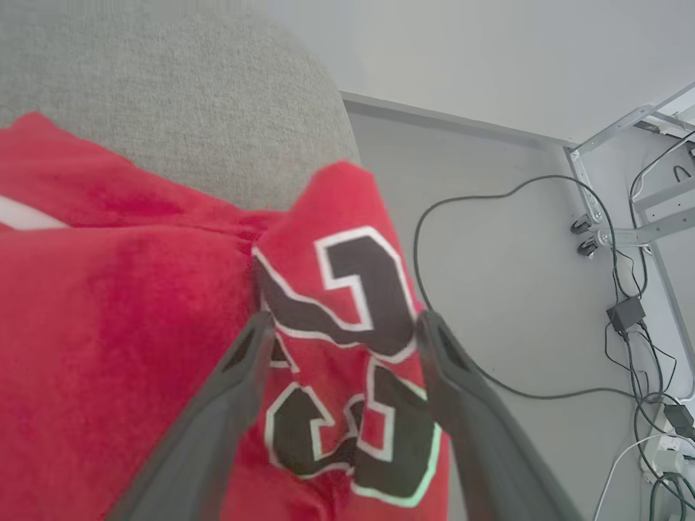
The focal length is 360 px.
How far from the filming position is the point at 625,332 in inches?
29.45

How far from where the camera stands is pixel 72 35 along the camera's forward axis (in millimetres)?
208

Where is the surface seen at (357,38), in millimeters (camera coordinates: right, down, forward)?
(16, -336, 534)

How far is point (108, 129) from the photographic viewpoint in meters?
0.187

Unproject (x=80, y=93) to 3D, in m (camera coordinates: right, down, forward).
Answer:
(-0.151, -0.095, 0.193)

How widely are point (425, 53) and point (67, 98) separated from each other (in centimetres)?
54.6

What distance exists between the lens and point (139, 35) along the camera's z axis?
19.9 centimetres

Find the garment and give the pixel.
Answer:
[55,325]

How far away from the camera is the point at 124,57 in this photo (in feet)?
0.655

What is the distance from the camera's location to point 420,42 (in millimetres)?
563

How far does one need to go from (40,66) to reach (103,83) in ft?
0.121

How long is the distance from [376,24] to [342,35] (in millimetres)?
52

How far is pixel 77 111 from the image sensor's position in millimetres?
188

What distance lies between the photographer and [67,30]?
21.0cm
